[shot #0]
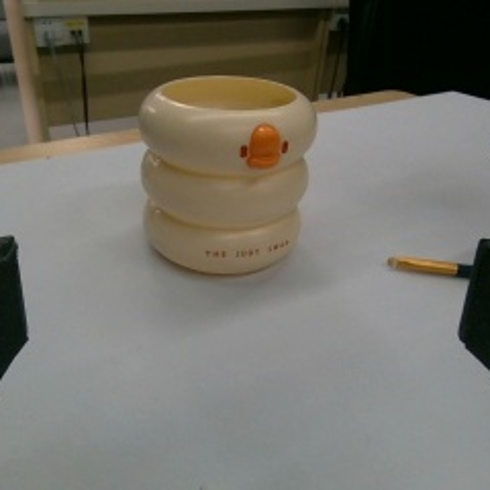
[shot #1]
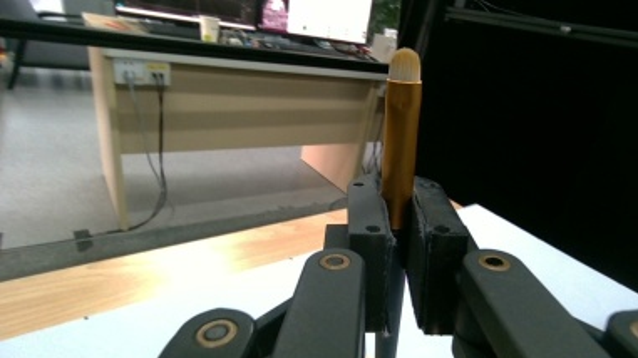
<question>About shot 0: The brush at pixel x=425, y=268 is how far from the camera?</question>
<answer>27.1 cm</answer>
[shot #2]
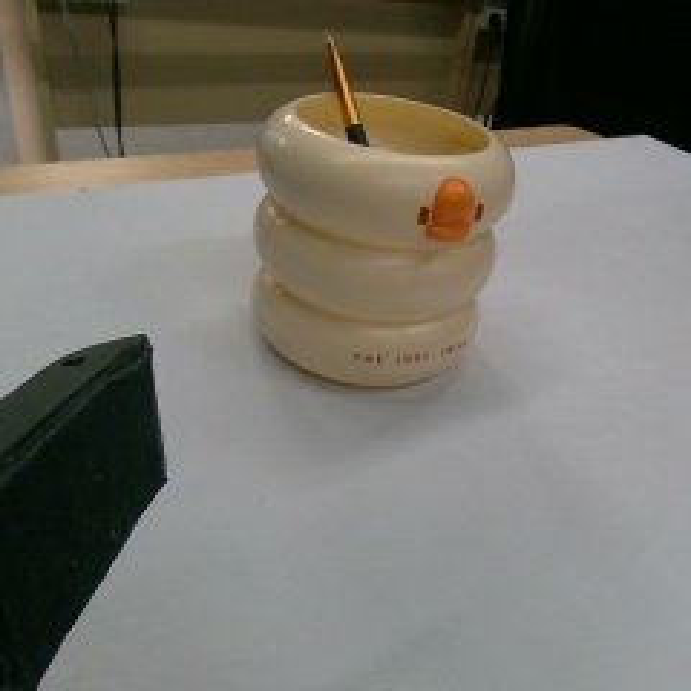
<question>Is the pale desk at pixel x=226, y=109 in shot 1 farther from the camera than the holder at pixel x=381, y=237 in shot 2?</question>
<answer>yes</answer>
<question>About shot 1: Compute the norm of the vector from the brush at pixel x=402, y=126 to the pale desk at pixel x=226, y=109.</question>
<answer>155.3 cm</answer>
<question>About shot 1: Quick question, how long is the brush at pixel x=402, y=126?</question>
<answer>4.7 cm</answer>
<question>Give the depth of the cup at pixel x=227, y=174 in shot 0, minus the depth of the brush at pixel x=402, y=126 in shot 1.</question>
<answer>14.0 cm</answer>
